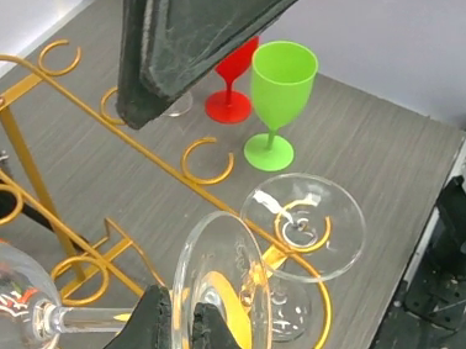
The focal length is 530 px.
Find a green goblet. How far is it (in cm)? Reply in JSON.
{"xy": [285, 64], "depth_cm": 70.0}
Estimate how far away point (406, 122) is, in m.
0.847
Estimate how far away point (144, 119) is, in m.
0.221
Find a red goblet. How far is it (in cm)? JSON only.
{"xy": [227, 104], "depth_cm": 84.8}
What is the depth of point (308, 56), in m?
0.676
